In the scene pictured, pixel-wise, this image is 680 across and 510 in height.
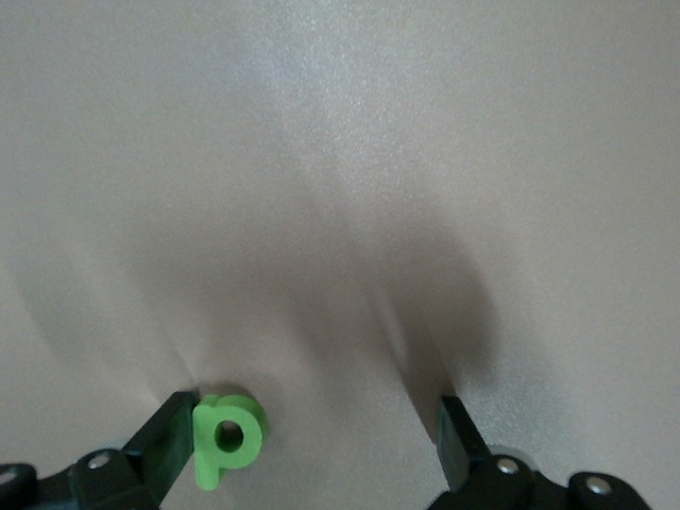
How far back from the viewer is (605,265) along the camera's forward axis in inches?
5.25

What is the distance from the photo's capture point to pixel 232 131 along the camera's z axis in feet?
0.433

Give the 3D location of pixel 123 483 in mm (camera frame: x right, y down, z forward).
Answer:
(-52, 53, 97)

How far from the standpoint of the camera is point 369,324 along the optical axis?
5.49 inches

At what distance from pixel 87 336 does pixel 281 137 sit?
0.097 m

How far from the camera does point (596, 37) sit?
12.3cm

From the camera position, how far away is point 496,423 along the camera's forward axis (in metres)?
0.143

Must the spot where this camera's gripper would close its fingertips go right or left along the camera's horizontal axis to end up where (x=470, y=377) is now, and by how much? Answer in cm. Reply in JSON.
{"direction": "right", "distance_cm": 5.4}

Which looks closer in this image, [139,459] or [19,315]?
[139,459]

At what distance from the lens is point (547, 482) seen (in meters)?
0.105

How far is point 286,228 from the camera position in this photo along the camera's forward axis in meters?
0.136

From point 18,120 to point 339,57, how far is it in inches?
4.21

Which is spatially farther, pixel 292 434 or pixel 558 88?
pixel 292 434

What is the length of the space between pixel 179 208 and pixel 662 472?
0.189m

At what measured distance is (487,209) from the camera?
132 millimetres

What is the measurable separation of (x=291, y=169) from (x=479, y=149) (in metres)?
0.060

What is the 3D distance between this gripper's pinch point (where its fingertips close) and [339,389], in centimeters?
2.8

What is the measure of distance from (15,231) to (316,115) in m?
0.110

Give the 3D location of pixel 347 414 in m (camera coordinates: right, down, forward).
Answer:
(0.002, 0.055, 0.145)

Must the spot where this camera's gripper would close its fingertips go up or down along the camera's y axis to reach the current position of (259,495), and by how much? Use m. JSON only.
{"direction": "down", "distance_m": 0.025}

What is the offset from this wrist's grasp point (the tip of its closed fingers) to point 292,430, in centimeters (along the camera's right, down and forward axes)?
(-0.8, -0.1, -1.8)

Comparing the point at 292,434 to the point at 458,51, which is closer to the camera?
the point at 458,51

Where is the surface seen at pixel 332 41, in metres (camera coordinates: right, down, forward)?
(-0.003, -0.067, 0.127)

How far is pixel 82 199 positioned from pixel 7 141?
30 mm

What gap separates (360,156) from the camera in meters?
0.131
